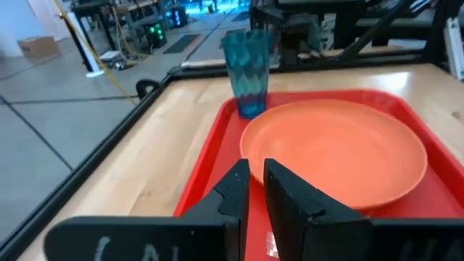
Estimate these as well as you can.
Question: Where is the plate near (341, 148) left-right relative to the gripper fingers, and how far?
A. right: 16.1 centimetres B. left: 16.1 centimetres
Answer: A. right: 16.1 centimetres

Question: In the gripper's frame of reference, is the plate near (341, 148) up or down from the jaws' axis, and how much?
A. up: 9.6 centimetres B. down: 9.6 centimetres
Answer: B. down: 9.6 centimetres

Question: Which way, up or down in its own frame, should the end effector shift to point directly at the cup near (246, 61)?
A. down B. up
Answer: B. up

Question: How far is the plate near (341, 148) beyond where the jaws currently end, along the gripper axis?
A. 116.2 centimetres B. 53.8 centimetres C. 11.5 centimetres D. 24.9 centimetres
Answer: D. 24.9 centimetres

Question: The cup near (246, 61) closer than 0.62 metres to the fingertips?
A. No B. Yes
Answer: B. Yes

